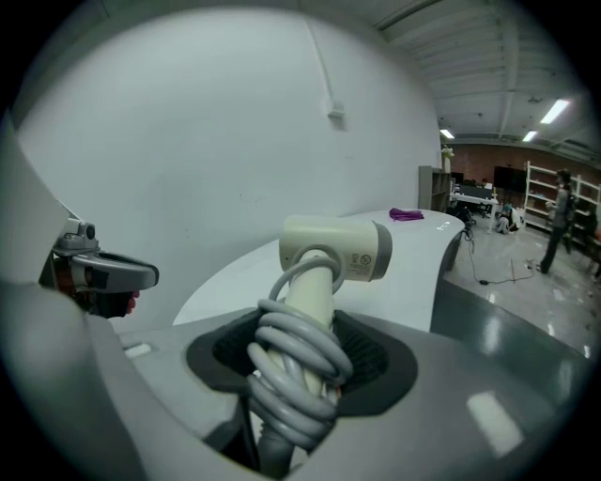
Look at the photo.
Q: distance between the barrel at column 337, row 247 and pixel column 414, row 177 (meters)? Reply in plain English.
The vector from the barrel at column 337, row 247 to pixel column 414, row 177 has a length of 1.512 m.
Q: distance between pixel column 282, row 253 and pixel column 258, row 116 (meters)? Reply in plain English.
The vector from pixel column 282, row 253 to pixel column 258, row 116 has a length of 0.638 m.
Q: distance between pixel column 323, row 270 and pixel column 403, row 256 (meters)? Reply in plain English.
The vector from pixel column 323, row 270 to pixel column 403, row 256 has a length of 0.353 m.
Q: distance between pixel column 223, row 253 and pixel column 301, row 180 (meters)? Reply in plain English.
The vector from pixel column 223, row 253 to pixel column 301, row 180 has a length of 0.475 m.
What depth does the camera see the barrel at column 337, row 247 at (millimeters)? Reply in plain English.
The camera sees the barrel at column 337, row 247 at a depth of 121 mm.
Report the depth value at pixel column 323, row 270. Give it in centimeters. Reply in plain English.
The range from the camera to pixel column 323, row 270 is 10.8 cm.
